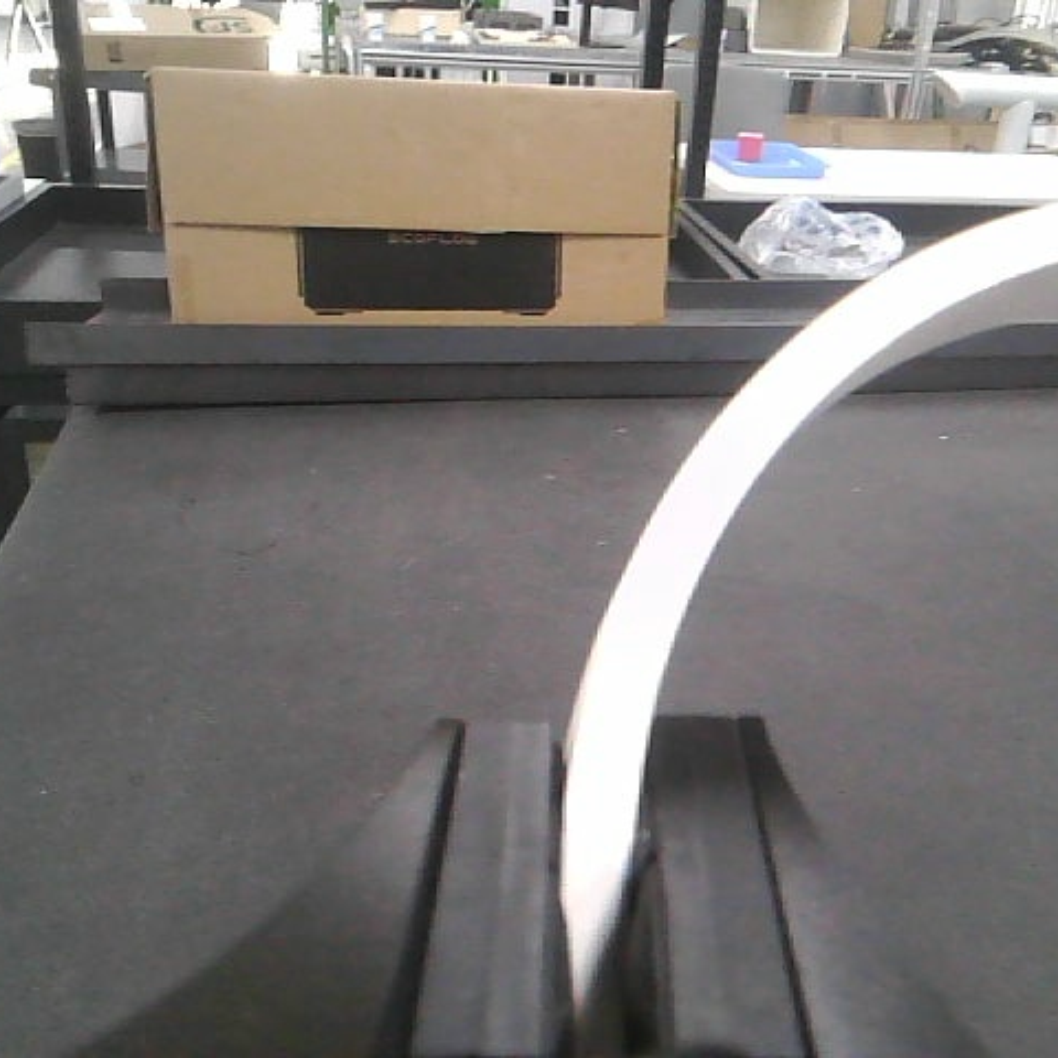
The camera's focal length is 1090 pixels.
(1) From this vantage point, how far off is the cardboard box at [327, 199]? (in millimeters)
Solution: 988 mm
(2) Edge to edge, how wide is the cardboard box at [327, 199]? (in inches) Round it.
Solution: 9 in
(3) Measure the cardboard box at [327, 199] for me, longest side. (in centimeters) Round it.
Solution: 46 cm
